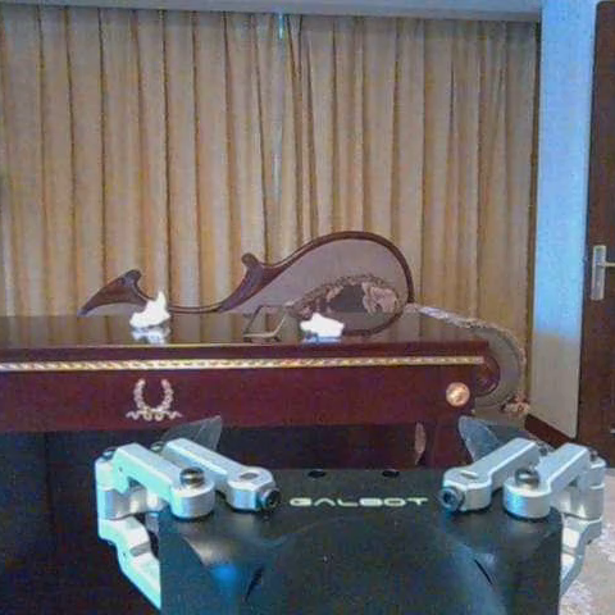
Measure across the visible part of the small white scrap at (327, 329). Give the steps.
True size ≈ 7.3 cm
Edges: (305, 320), (340, 334)
Size in pixels = √((340 − 305)² + (334 − 320)²) = 38 px
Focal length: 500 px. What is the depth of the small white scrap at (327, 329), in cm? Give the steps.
Depth = focal length × true size ÷ size in pixels = 500 × 7.3 ÷ 38 = 96.1 cm
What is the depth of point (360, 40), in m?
2.934
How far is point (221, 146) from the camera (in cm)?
289.3
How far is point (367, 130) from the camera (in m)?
2.987
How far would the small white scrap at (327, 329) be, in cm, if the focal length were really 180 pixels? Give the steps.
Depth = focal length × true size ÷ size in pixels = 180 × 7.3 ÷ 38 = 34.6 cm
